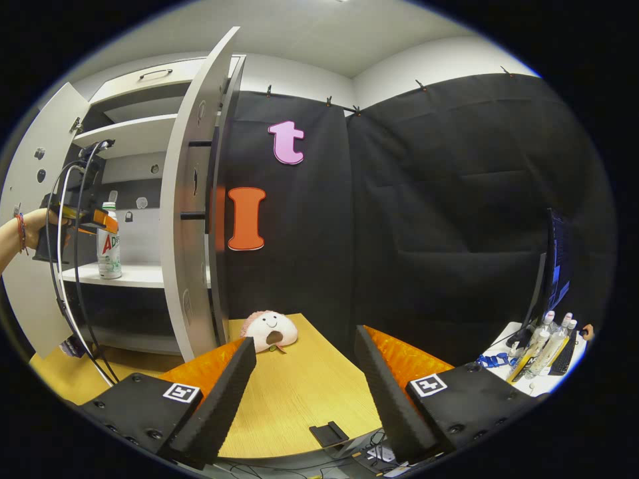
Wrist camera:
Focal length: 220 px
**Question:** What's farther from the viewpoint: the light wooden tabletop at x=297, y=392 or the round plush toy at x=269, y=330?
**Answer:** The round plush toy.

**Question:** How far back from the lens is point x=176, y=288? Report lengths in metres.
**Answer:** 0.180 metres.

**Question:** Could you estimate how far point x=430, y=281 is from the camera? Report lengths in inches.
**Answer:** 31.8 inches.

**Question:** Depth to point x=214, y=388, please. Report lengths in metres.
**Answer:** 0.068 metres.

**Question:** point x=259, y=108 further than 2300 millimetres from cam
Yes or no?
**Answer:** No.

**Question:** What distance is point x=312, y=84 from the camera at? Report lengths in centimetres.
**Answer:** 143.9 centimetres.

